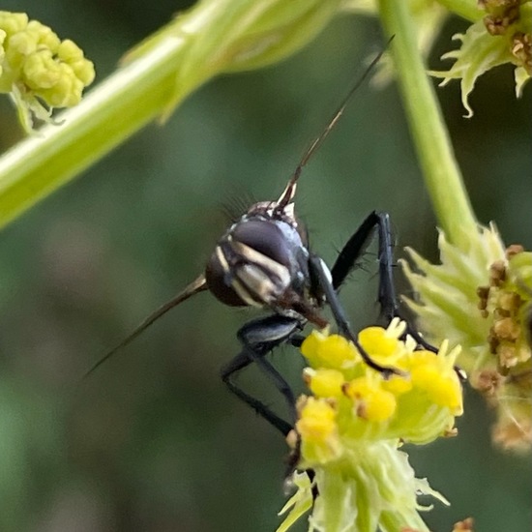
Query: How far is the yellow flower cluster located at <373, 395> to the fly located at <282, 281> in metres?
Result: 0.005
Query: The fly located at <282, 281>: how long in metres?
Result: 0.011
